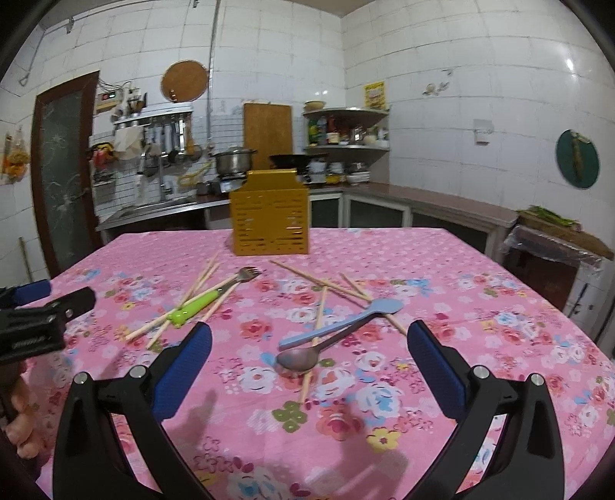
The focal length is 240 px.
Q1. Guess how far the surface at 176,79 is from the lens.
A1. 116.7 cm

Q2. I'd like to know which is nearer the camera: the surface at 232,246 or the surface at 177,182.
A2. the surface at 232,246

Q3. From this vantage point, how far off is the surface at 388,109?
A3. 166.1 cm

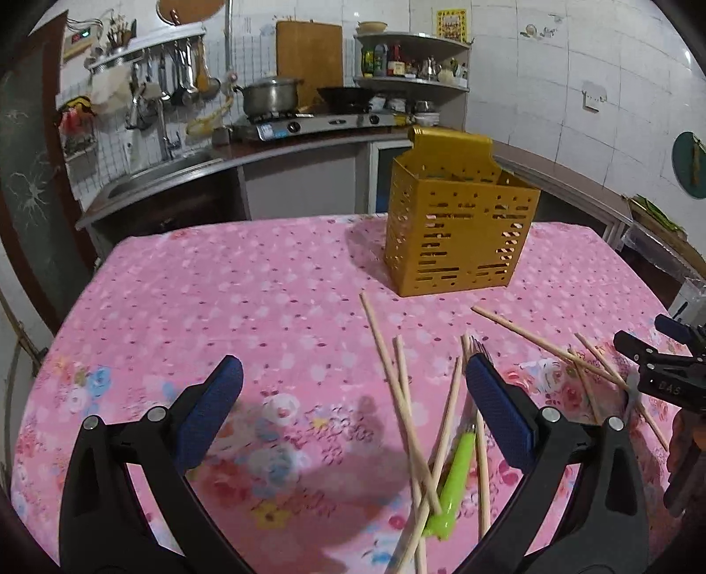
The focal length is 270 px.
Q4. Guess how far the surface at 178,296 is from the lens.
A4. 27.3 cm

Q5. I'd like to know which is nearer the camera: the surface at 556,164 or the surface at 457,346.
A5. the surface at 457,346

Q6. From this vantage point, how far off is the surface at 130,372?
A6. 18.7 cm

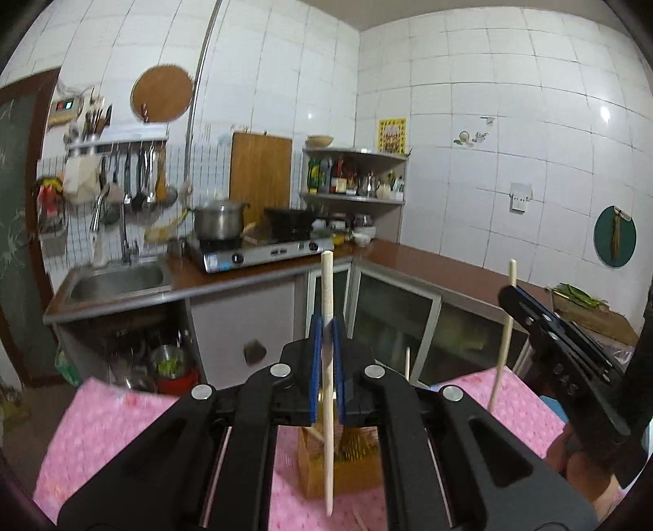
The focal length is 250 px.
Q7. Guess how far the surface at 182,100 is from the lens.
A7. 99.5 cm

Q8. From this vantage point, how far off is the surface at 214,366?
A8. 102.7 cm

